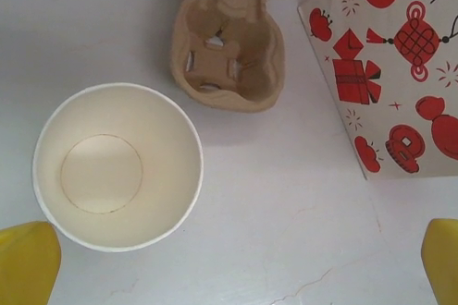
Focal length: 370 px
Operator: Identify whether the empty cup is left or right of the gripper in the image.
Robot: Left, I think.
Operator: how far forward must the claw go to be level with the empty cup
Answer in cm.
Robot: About 16.6 centimeters.
